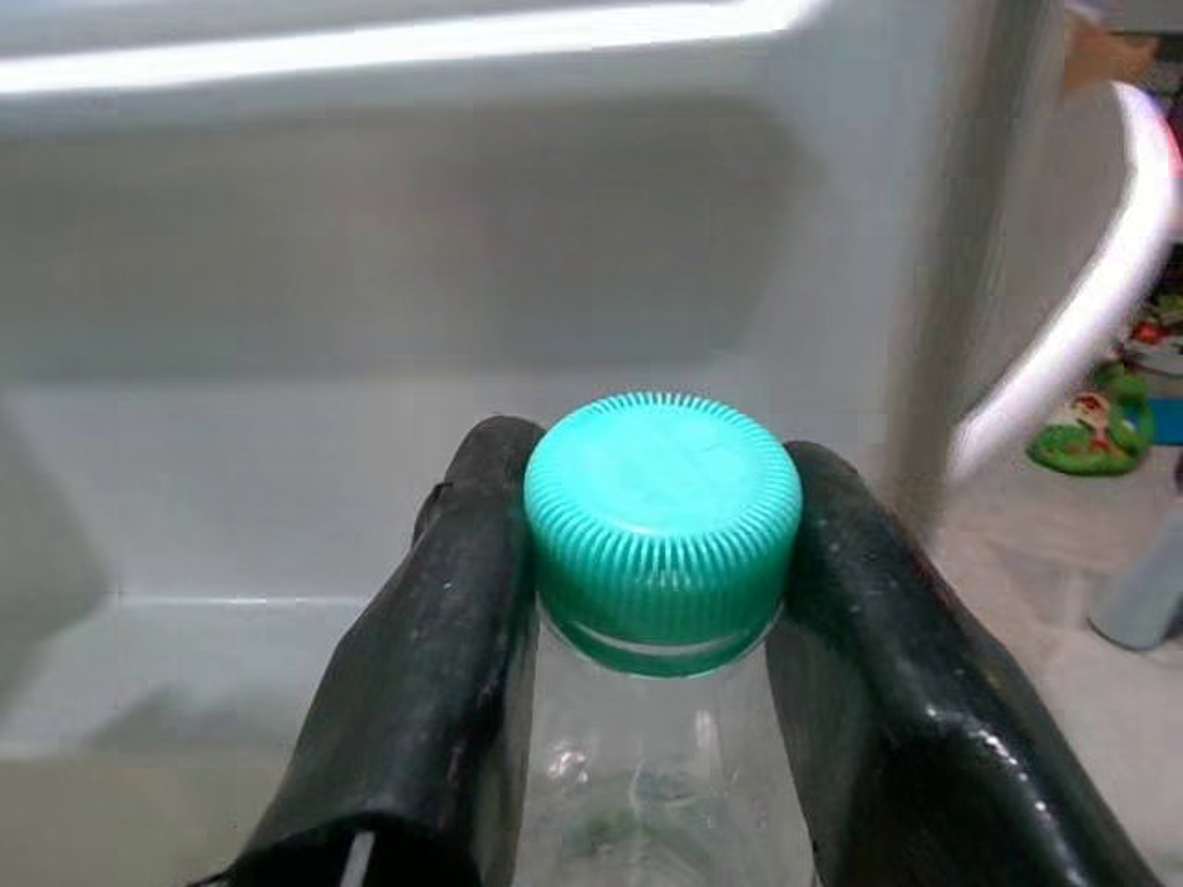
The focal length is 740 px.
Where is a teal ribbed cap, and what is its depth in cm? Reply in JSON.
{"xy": [662, 499], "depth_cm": 7.6}
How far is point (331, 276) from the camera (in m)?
0.211
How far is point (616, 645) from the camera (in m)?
0.078
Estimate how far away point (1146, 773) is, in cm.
87.3
